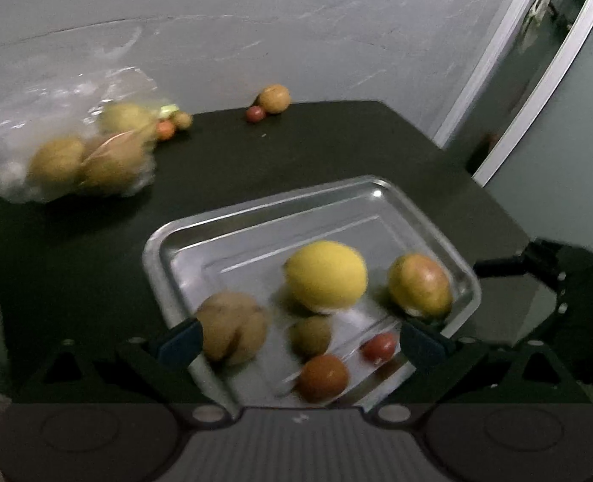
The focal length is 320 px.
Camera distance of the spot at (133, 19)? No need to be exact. That's 23 centimeters.
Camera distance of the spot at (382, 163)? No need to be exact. That's 42 centimeters.
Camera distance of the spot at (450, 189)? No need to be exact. That's 44 centimeters.
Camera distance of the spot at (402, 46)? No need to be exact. That's 49 centimeters.
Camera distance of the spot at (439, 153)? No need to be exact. That's 50 centimeters.
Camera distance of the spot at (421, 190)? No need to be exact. That's 41 centimeters.
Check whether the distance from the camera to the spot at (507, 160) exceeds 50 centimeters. yes
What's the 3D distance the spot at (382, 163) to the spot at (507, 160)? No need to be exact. About 62 centimeters.
